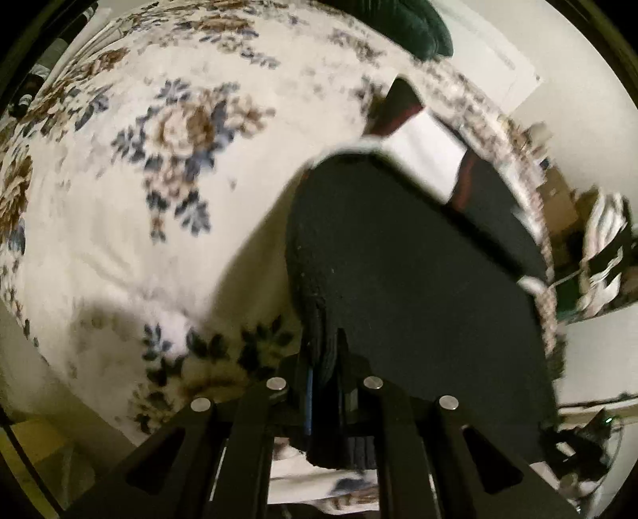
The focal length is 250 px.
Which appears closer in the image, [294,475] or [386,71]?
[294,475]

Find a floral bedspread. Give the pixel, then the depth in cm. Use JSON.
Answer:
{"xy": [160, 180], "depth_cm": 20.1}

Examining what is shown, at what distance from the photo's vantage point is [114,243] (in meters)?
0.182

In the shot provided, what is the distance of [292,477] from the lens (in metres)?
0.179

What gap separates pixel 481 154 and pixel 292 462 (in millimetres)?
738

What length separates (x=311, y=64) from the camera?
1.137 ft

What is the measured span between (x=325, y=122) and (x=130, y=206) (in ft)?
0.892

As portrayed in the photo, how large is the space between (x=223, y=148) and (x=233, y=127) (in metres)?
0.039

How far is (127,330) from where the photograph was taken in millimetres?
167

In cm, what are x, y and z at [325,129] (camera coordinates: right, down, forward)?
(0.7, -19.3, 29.7)

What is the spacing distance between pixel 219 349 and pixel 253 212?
5.22 inches

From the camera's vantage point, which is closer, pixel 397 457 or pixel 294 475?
pixel 397 457

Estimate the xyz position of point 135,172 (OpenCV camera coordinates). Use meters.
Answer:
(-0.202, -0.106, 0.193)

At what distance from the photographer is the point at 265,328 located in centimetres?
20.9

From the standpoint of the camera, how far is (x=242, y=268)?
21.4 cm

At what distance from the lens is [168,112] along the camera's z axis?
21.8 cm

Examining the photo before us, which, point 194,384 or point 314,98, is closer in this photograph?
point 194,384

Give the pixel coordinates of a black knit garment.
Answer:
(399, 248)

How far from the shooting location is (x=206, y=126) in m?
0.233
